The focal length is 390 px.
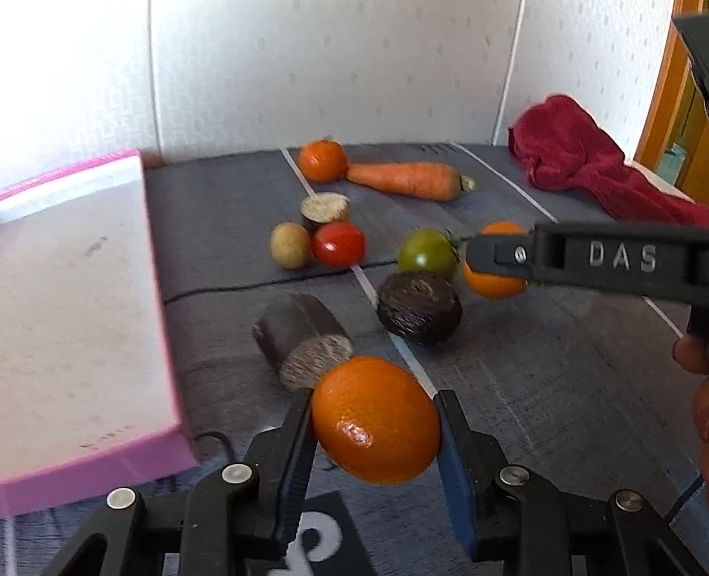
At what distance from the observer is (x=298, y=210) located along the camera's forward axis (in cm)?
28.3

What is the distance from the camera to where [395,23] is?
326mm

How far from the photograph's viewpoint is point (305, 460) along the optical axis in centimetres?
9.0

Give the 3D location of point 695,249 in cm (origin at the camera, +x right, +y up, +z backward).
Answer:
(8.0, 1.0, -6.6)

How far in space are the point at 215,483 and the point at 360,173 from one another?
0.281 m

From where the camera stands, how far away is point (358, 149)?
0.387m

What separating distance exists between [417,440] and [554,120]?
1.355 feet

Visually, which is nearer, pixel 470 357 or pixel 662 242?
pixel 662 242

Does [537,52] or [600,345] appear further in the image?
[537,52]

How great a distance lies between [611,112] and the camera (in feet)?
1.589

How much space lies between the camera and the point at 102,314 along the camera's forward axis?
7.38 inches

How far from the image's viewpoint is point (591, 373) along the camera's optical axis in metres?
0.179

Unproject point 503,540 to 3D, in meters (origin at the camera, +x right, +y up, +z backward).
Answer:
(0.028, -0.048, -0.059)

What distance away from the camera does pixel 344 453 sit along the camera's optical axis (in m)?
0.096

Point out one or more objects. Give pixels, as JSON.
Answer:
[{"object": "empty pink tray", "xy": [26, 496]}]

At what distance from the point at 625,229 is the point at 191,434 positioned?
16.0 centimetres
